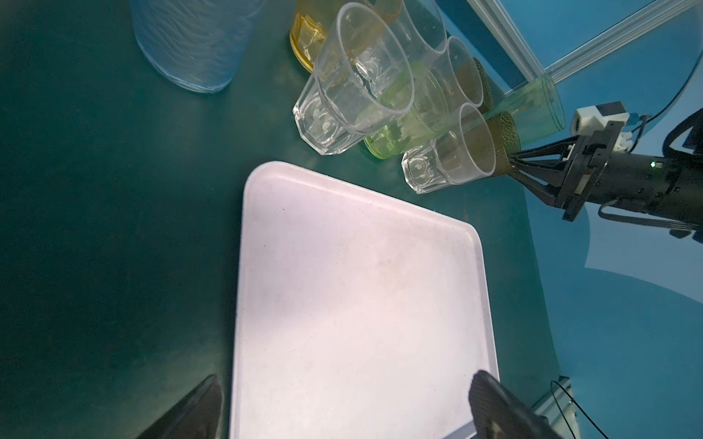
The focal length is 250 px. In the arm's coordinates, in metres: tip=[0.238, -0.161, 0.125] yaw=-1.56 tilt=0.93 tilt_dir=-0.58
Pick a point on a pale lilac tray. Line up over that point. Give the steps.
Pale lilac tray: pixel (342, 266)
Spot straight below the gripper: (252, 349)
Gap right in the image: about 0.081 m
Gap up in the image: about 0.064 m
Image right, in the arm's axes = (cos(yaw), sin(yaw)) = (cos(-1.56), sin(-1.56)) = (0.011, -1.000)
Image up, in the arm's axes = (-sin(yaw), cos(yaw)) = (1.000, 0.011)
Move = gap right * image right + gap up * image up = 0.081 * (0.011, -1.000) + 0.064 * (1.000, 0.011) = (0.065, -0.080) m
Goal = tip + move = (0.238, -0.161) + (0.065, -0.080) = (0.303, -0.241) m
Distance to move = sqrt(0.065^2 + (-0.080)^2) = 0.103 m
Lined up before the move (within 0.02 m)? 0.103 >= 0.02, so no
